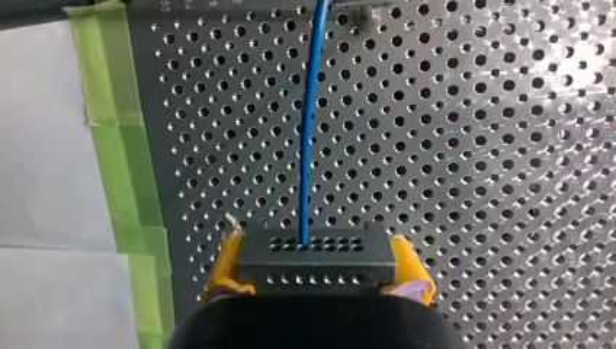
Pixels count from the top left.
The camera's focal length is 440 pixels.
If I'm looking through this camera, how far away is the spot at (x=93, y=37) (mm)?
About 364 millimeters from the camera.

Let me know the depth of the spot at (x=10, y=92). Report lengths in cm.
Looks like 38.8 centimeters.

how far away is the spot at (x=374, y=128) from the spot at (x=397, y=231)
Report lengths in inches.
I get 3.5 inches.

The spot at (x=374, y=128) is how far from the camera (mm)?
Its depth is about 349 millimeters.

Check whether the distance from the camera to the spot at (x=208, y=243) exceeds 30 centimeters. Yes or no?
yes

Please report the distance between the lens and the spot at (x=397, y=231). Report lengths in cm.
36.7 centimeters, roughly.

